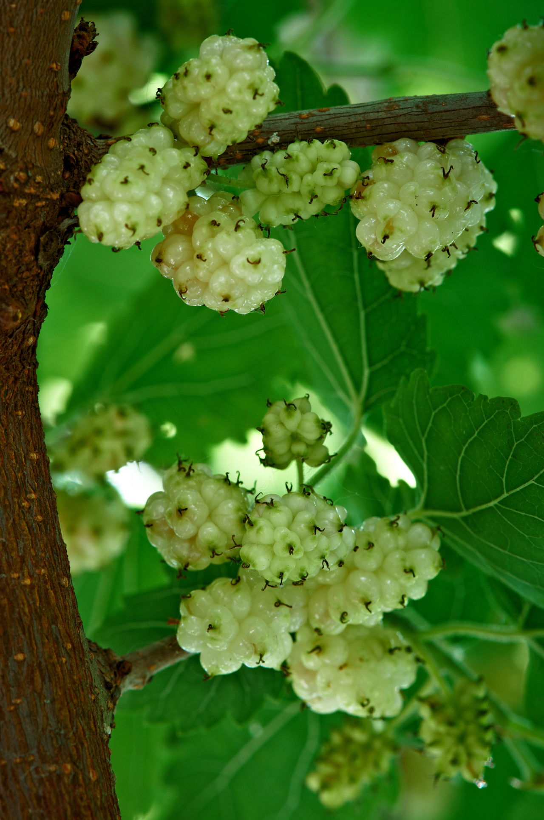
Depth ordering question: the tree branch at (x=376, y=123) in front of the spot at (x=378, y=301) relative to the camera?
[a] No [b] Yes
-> [b]
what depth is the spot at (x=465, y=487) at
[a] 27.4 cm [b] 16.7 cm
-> [b]
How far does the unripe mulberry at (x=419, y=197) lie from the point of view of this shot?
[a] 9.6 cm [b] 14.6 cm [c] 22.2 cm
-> [b]
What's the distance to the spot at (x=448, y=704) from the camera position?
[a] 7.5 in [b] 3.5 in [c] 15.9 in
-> [a]
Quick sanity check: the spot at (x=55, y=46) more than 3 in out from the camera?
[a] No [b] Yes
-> [b]
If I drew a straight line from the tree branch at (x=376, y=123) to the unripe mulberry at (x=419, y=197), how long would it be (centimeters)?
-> 1.2 cm
